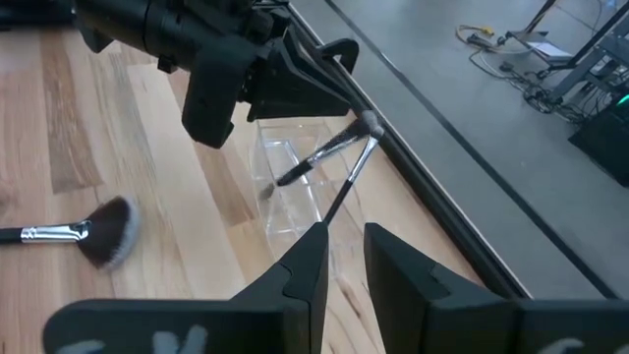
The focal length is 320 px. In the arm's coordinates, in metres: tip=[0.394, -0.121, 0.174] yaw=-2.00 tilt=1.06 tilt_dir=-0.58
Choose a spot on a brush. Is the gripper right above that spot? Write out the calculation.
Brush: pixel (103, 235)
Going straight down, the gripper lands at: (268, 348)
Error right in the image ≈ -0.144 m
Error up in the image ≈ 0.075 m
Image right, in the arm's axes = (cos(yaw), sin(yaw)) = (cos(-2.00), sin(-2.00)) = (-0.416, -0.909)
Image up, in the arm's axes = (-sin(yaw), cos(yaw)) = (0.909, -0.416)
Move = error right × image right + error up × image up = -0.144 × (-0.416, -0.909) + 0.075 × (0.909, -0.416) = (0.128, 0.100) m
New position = tip + move = (0.394, -0.121) + (0.128, 0.100) = (0.522, -0.021) m
Length of the move = √(0.128² + 0.100²) = 0.162 m
Lined up (within 0.02 m)? 0.162 ≥ 0.02, so no
